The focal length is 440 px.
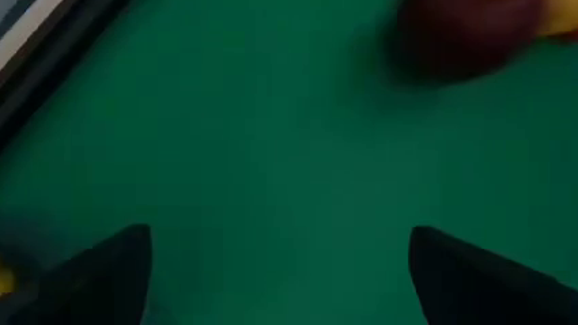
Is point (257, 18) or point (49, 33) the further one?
point (257, 18)

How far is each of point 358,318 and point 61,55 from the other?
219 mm

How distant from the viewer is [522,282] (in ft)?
0.26

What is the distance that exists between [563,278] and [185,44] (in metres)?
0.26

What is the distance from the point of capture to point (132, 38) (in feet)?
0.82

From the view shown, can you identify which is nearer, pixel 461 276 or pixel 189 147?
pixel 461 276

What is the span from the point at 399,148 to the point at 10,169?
22.0 cm

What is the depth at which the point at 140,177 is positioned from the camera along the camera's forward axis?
23.7cm

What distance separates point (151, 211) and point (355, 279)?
4.70 inches

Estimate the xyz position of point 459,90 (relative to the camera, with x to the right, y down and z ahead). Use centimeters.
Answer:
(10.3, -4.4, 28.1)

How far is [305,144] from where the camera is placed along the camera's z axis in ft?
0.84

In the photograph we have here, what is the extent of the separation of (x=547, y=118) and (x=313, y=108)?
14.9 centimetres

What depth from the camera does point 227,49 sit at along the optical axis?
259mm

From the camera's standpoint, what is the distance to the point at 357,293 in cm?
24.8

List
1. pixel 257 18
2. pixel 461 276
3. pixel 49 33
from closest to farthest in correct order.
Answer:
pixel 461 276 → pixel 49 33 → pixel 257 18

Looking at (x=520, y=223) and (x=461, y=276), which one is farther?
(x=520, y=223)

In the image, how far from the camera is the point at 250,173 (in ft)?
0.82

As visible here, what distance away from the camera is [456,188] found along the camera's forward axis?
27.0 centimetres

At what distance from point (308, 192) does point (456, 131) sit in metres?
0.10

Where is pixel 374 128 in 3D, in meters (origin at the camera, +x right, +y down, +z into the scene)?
(0.050, -0.020, 0.267)

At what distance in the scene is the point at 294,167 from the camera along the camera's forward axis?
25.4 centimetres

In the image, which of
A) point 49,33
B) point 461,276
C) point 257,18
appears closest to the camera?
point 461,276

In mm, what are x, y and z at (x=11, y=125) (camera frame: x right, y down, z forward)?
(-150, -20, 224)
